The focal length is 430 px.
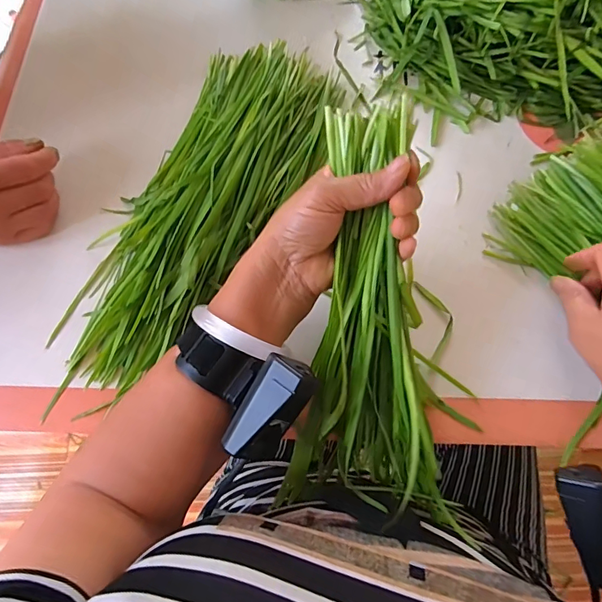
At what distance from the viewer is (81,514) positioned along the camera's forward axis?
0.253 metres

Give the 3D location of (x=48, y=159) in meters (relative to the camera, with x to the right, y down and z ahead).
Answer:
(-0.217, -0.122, 0.372)

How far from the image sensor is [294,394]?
261mm

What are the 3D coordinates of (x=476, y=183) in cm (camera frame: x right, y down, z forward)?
(16.2, -10.8, 39.8)

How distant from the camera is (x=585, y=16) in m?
0.373

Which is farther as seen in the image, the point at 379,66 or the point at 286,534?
the point at 379,66

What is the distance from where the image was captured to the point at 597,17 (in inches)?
14.85

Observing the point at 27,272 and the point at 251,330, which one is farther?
the point at 27,272

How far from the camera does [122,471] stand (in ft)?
0.866

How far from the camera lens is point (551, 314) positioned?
350 millimetres

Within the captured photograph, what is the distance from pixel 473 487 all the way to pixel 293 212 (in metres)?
0.406

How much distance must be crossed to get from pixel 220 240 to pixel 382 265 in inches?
5.43

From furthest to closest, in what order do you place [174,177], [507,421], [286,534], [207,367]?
[174,177]
[507,421]
[207,367]
[286,534]

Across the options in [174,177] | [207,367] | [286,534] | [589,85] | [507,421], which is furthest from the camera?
[589,85]

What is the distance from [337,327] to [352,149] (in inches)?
4.74

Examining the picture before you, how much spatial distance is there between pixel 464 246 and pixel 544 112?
0.174 meters

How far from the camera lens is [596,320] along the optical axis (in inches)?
11.50

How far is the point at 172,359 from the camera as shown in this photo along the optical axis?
0.952 ft

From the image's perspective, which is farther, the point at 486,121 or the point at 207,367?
the point at 486,121

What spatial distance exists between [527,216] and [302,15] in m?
0.335

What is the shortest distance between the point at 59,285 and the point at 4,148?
119 mm

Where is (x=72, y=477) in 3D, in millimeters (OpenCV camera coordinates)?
(-141, 109, 266)

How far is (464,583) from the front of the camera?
20.6cm
